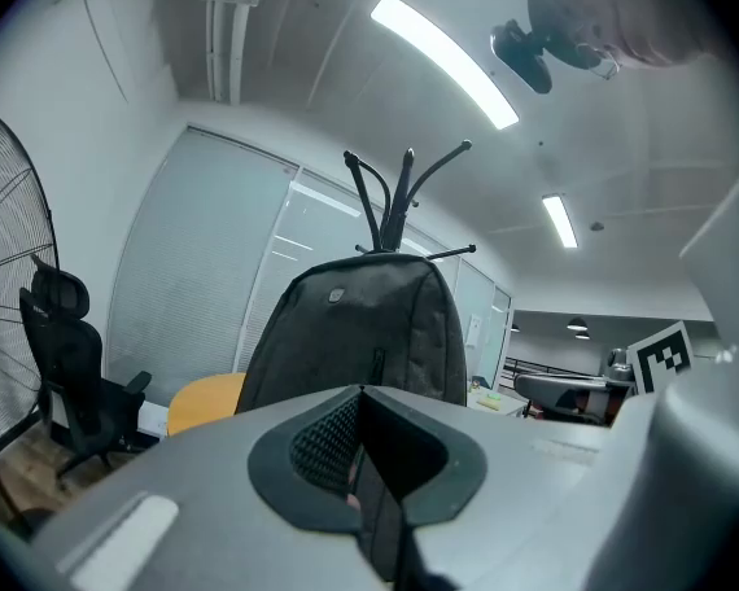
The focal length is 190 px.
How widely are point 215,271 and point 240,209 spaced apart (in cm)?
48.5

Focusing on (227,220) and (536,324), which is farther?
(536,324)

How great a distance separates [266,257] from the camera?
1298mm

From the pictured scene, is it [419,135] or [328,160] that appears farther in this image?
[419,135]

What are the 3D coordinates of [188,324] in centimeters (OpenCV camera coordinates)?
(-123.6, 20.5, 103.3)

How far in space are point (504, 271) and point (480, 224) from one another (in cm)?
115.5

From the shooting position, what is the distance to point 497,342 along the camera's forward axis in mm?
3180

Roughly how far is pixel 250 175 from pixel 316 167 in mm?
545

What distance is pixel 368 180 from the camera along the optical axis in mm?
1707

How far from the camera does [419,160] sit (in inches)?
78.65

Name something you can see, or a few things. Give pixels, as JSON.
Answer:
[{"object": "backpack", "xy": [362, 329]}]

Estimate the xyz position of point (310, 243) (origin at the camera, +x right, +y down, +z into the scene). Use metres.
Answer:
(-0.460, -0.414, 1.463)

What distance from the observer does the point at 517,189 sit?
1.988 m

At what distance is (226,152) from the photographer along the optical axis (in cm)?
107.4

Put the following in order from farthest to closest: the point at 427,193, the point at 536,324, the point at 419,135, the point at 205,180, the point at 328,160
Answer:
the point at 536,324
the point at 427,193
the point at 419,135
the point at 328,160
the point at 205,180

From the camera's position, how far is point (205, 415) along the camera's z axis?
1.727 ft

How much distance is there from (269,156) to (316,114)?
0.650m

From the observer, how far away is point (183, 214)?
3.201 ft
